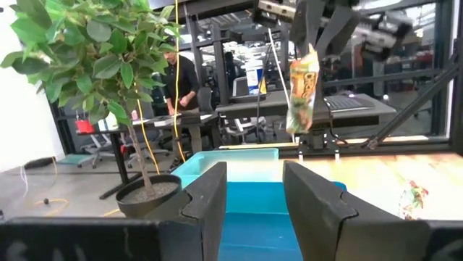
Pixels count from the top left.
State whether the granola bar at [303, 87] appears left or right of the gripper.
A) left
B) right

B)

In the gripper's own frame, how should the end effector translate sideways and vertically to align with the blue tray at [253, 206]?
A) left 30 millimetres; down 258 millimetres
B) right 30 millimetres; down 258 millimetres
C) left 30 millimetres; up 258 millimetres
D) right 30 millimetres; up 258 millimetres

B)

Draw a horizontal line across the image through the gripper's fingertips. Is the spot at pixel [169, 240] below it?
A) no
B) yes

B)

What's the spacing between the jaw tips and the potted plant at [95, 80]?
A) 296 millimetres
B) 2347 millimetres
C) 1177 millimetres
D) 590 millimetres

A)

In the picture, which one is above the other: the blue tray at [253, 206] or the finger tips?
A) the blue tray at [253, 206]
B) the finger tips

B)

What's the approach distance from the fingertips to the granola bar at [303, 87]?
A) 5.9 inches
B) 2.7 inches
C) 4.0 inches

A)

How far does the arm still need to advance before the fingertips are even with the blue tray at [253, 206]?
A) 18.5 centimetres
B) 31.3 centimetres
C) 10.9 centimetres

B)

